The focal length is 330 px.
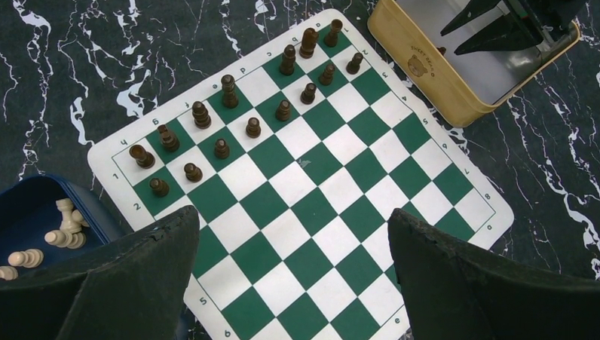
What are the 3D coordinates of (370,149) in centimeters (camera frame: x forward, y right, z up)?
(36.2, 7.8, 2.2)

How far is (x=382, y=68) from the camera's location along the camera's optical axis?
1.294ft

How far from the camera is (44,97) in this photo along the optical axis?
327 mm

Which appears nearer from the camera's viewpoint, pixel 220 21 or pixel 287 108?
pixel 287 108

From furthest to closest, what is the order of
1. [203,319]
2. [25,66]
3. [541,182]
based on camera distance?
[541,182], [25,66], [203,319]

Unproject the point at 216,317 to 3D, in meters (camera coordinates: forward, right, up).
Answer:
(0.296, -0.077, -0.135)

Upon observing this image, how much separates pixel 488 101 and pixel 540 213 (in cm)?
14.6

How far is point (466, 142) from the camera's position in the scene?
0.387 m

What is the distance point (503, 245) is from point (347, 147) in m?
0.205

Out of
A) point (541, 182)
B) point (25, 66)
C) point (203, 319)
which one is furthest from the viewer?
point (541, 182)

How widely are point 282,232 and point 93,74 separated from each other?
0.851 ft

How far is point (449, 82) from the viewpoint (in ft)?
1.162

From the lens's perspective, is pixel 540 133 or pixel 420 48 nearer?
pixel 420 48

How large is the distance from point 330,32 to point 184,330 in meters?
0.346

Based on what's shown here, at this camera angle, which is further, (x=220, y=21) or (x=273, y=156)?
(x=220, y=21)

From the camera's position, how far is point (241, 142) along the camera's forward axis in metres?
0.344

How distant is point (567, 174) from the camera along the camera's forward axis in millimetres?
397

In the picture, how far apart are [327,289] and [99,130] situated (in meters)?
0.278

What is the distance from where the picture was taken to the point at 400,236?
13.1 centimetres

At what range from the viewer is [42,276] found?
7.0cm

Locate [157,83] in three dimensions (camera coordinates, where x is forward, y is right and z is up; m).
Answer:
(0.348, -0.153, 0.093)

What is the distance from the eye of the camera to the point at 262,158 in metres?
0.343

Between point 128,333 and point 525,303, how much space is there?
0.094m
